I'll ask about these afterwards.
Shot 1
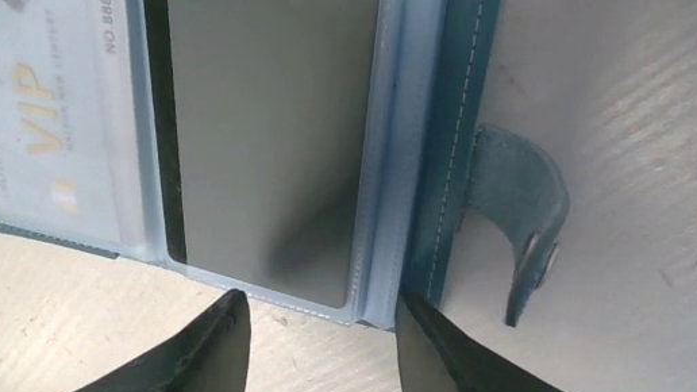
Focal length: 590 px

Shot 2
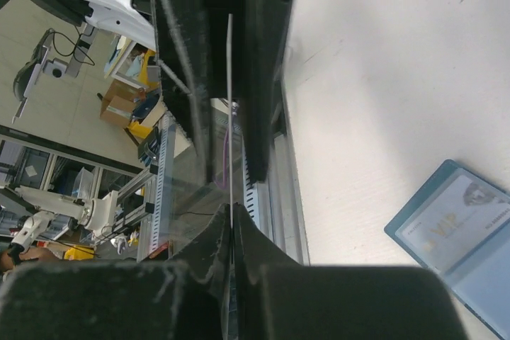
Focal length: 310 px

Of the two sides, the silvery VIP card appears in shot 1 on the left.
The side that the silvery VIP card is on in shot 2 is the right.
